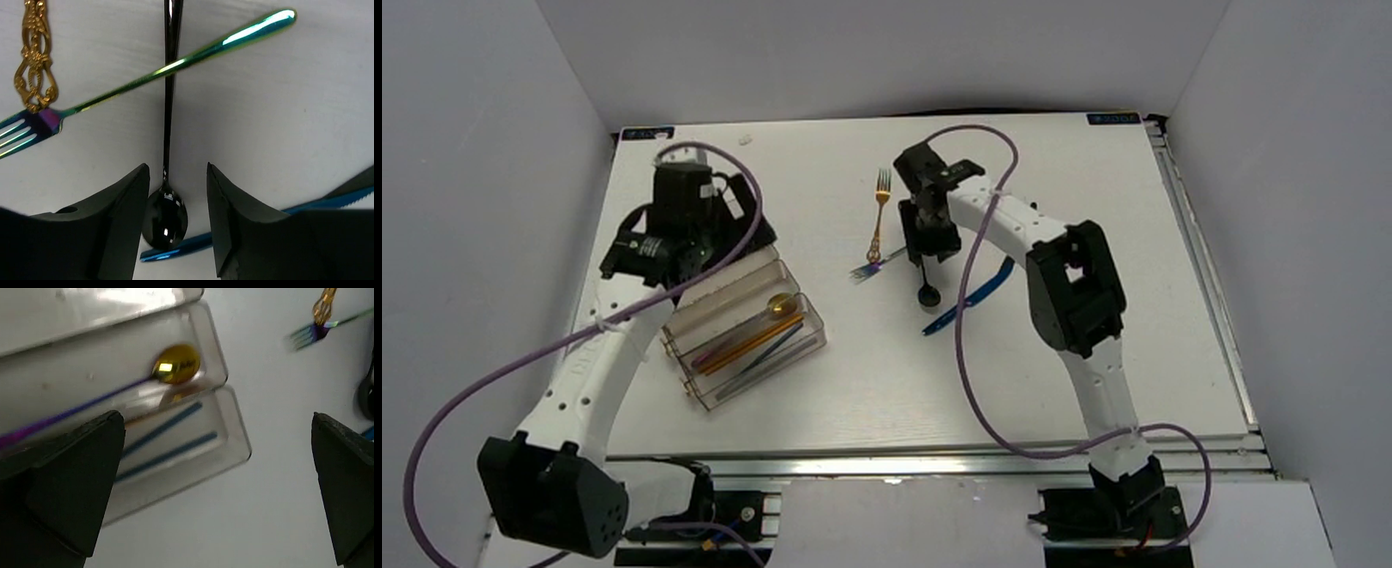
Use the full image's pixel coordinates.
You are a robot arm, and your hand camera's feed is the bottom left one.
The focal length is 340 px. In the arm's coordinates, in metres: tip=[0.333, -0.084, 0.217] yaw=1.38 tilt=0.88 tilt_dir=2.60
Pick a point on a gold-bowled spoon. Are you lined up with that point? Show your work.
Gold-bowled spoon: pixel (175, 363)
Where the gripper would land if lowered vertically: (145, 382)
Error right in the picture ≈ 0.028 m
Error up in the picture ≈ 0.019 m
Picture right, in the arm's axes = (cos(yaw), sin(yaw)) = (cos(1.38), sin(1.38)) = (0.190, 0.982)
Picture up, in the arm's axes = (-sin(yaw), cos(yaw)) = (-0.982, 0.190)
Move = error right * picture right + error up * picture up = 0.028 * (0.190, 0.982) + 0.019 * (-0.982, 0.190) = (-0.013, 0.031) m
Target = tip + move = (0.333, -0.084) + (-0.013, 0.031) = (0.320, -0.053) m
Distance to move = sqrt((-0.013)^2 + 0.031^2) = 0.034 m
Lined up (within 0.02 m)? 0.034 >= 0.02, so no
